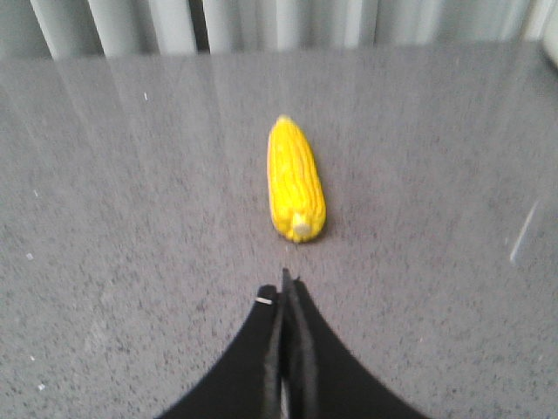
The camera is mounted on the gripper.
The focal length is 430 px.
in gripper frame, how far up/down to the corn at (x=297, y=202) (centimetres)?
Down: 6.1 centimetres.
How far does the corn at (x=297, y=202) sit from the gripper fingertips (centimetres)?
About 25.4 centimetres.
